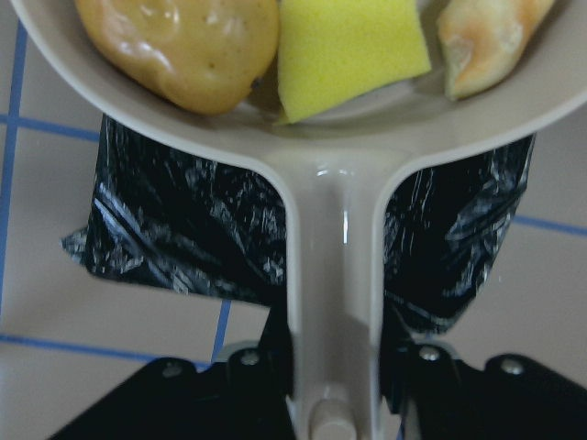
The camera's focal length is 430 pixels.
<question>Who's closer to the camera, the yellow sponge at (348, 47) or the spot at pixel (404, 184)?</question>
<answer>I'd say the yellow sponge at (348, 47).</answer>
<question>Who's closer to the camera, the spot at pixel (573, 301) or the spot at pixel (138, 249)?</question>
<answer>I'd say the spot at pixel (138, 249).</answer>
<question>Who's closer to the camera, the spot at pixel (203, 345) or the spot at pixel (252, 115)?</question>
<answer>I'd say the spot at pixel (252, 115).</answer>
<question>Who's closer to the camera, the spot at pixel (303, 308) or the bread roll at (486, 41)?</question>
<answer>I'd say the spot at pixel (303, 308).</answer>
<question>What's the distance to the spot at pixel (523, 294) from the camera position? Give it in centimetres.</question>
<answer>Estimated at 47.6 cm.</answer>
